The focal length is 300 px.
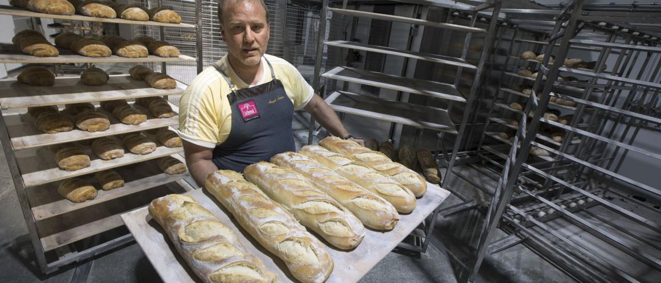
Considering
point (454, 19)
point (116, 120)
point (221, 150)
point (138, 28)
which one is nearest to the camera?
point (221, 150)

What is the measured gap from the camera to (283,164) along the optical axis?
142 cm

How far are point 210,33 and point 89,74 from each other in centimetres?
233

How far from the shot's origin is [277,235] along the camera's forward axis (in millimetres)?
965

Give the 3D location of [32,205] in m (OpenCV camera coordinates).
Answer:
(-2.02, 0.44, 2.02)

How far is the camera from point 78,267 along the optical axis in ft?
7.06

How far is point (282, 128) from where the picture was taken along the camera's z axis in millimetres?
1747

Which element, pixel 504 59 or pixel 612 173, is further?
pixel 504 59

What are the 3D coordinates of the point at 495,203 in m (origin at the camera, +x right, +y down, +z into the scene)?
(1.22, 0.46, 2.21)

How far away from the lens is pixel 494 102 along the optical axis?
397 centimetres

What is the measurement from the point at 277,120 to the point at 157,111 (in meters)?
1.32

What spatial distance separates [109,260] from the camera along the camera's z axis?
2.23 m

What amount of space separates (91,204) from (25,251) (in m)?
0.70

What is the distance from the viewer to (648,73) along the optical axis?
3.80 metres

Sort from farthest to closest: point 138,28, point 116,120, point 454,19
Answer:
point 138,28 → point 454,19 → point 116,120

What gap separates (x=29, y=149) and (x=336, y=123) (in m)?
2.68

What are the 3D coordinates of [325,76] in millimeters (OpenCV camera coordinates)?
(-41, -495, 2256)

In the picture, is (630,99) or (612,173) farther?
(630,99)

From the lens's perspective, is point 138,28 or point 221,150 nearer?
point 221,150

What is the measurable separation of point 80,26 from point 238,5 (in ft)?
20.3

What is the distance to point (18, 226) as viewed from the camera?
2432mm

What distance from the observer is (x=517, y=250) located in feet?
9.20

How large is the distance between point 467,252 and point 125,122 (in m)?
3.05
